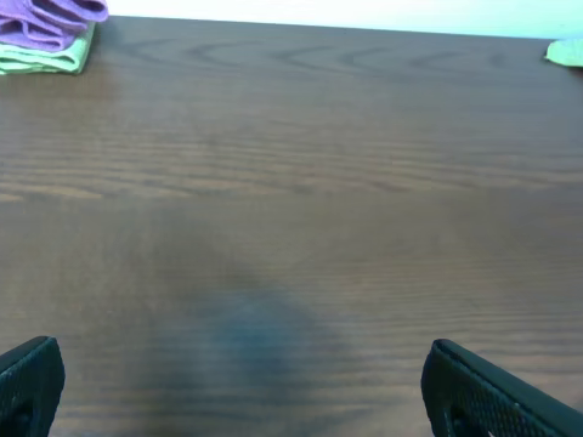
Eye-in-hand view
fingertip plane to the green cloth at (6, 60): 37 cm
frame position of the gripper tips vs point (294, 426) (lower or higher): higher
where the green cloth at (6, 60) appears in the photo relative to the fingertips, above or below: above
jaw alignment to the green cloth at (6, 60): 25 cm left / 4 cm up
